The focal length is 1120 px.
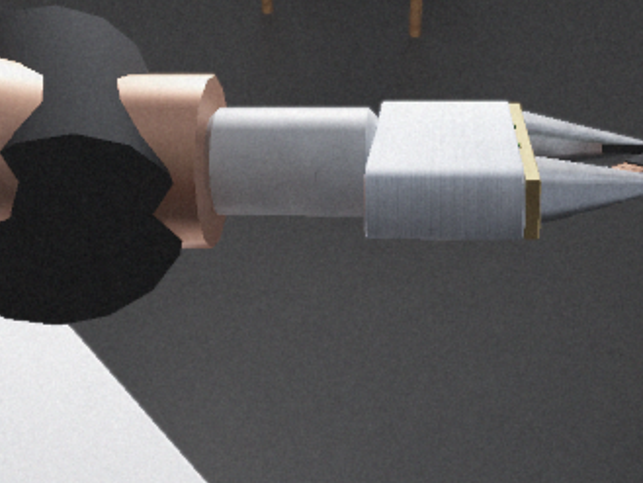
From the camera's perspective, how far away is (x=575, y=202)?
1.411 feet

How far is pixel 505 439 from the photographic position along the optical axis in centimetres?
172.8

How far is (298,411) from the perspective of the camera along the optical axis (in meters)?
1.780

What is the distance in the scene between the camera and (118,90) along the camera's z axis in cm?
47.1

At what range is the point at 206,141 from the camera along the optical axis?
47.2 centimetres

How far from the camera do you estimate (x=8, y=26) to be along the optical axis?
0.496 m

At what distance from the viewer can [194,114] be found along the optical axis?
0.460m

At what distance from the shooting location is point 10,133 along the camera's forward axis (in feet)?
1.415

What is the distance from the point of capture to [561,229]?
210.3 centimetres
